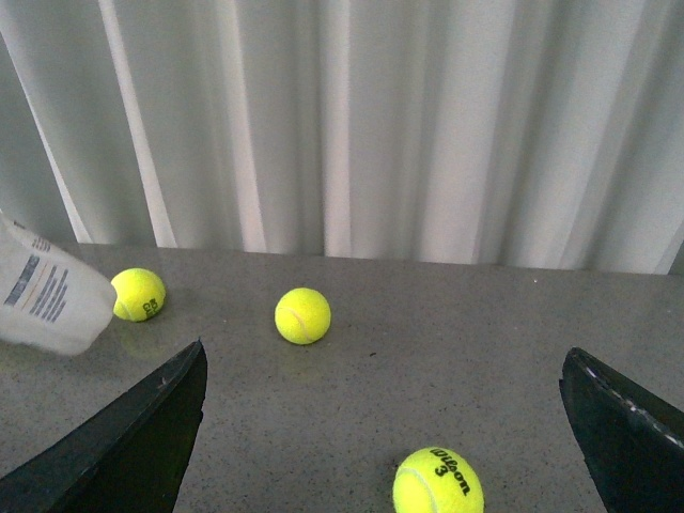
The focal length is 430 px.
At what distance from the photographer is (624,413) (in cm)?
7.8

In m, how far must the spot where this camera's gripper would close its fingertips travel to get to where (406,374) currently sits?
0.401

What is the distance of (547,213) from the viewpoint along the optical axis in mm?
664

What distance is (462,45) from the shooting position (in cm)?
54.4

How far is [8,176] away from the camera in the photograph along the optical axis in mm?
712

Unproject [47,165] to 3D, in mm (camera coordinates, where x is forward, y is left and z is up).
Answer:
(676, 473, 155)

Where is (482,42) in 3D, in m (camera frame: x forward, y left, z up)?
(0.532, -0.176, 0.277)

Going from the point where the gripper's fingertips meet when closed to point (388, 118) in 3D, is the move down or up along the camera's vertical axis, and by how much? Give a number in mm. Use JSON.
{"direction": "up", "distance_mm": 229}

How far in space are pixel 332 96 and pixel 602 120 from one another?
1.205ft

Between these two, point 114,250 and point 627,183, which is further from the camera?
point 114,250

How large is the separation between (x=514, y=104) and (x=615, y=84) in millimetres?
122

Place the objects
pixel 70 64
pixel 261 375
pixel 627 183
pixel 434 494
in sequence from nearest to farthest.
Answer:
pixel 434 494, pixel 261 375, pixel 70 64, pixel 627 183

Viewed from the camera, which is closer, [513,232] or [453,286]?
[453,286]

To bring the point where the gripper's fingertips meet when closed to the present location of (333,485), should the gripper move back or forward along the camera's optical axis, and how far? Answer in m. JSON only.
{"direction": "forward", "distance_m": 0.265}

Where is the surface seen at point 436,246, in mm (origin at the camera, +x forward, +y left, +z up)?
(709, -156, 26)

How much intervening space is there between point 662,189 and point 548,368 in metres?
0.349

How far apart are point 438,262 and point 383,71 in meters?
0.315

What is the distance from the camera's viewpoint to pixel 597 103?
563 millimetres

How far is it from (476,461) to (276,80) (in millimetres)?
524

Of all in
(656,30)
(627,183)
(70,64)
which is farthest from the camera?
(627,183)

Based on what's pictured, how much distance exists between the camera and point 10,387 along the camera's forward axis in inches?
18.12

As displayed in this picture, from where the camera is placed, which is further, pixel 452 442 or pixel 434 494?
pixel 452 442

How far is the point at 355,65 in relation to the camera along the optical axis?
55.5cm

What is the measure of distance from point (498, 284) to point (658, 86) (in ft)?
1.121

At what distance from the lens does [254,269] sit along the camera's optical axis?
2.230 feet

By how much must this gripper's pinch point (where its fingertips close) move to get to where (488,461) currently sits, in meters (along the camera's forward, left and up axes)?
(0.287, -0.126, -0.160)

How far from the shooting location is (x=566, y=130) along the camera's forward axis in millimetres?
597
